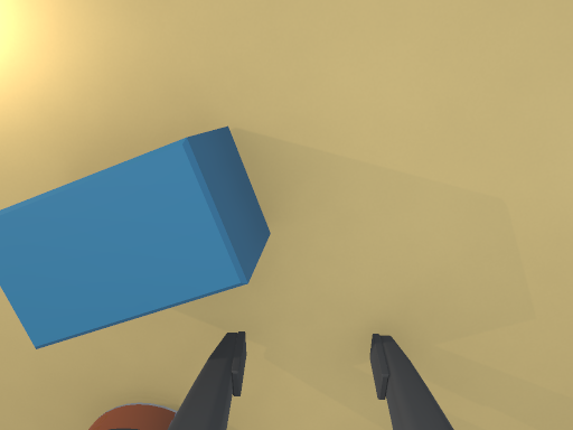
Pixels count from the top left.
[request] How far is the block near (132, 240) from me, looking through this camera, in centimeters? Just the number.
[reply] 9.5
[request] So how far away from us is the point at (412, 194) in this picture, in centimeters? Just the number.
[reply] 12.6
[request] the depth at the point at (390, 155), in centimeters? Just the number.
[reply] 12.4
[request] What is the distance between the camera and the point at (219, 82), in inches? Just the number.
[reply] 4.8
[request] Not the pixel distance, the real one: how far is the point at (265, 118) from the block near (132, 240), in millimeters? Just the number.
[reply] 53
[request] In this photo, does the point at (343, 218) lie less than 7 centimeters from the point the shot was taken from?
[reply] No
